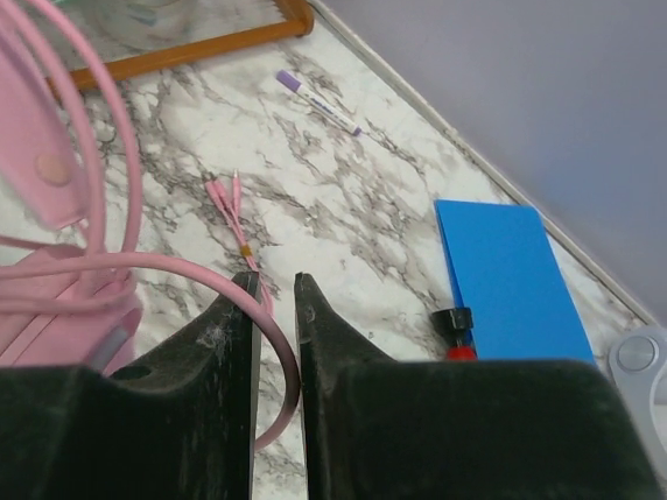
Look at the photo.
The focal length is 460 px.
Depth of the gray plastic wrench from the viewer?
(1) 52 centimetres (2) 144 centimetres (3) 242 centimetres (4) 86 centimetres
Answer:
1
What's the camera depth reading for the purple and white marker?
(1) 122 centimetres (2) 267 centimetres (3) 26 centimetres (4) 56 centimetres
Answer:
4
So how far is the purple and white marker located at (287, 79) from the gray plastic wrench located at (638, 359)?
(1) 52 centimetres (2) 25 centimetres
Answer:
1
